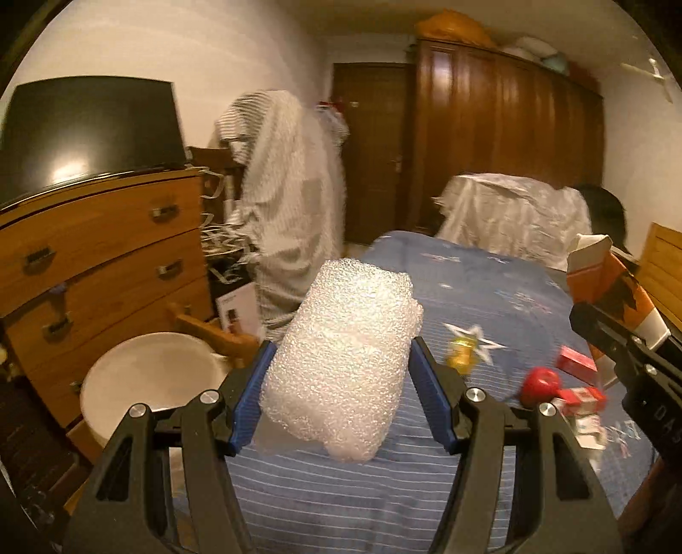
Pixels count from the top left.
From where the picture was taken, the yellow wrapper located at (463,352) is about 16 in away.
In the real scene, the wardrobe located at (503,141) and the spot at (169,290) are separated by 91 in, point to point.
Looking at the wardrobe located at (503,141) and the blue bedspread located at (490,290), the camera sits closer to the blue bedspread.
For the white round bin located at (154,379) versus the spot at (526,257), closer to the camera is the white round bin located at (154,379).
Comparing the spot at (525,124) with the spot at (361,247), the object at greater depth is the spot at (361,247).
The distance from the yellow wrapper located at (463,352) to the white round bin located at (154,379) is 21 in.
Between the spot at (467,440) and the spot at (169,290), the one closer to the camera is the spot at (467,440).
